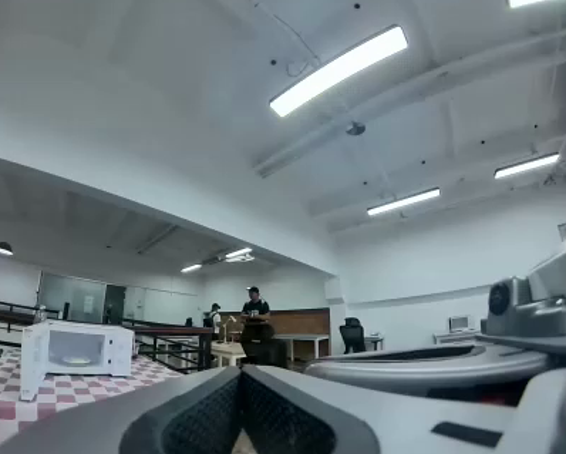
measured depth of pixel x=343, y=246 - 5.3 m
the white microwave located at x=76, y=352 depth estimate - 0.7 m
pixel x=95, y=221 distance from lens - 4.2 m
pixel x=330, y=158 compared to pixel x=189, y=192, nearer - Pixel x=189, y=192
sensor-to-pixel x=241, y=258 distance - 5.6 m
pixel x=431, y=295 depth (from camera) - 4.0 m
pixel x=403, y=171 depth estimate - 3.8 m
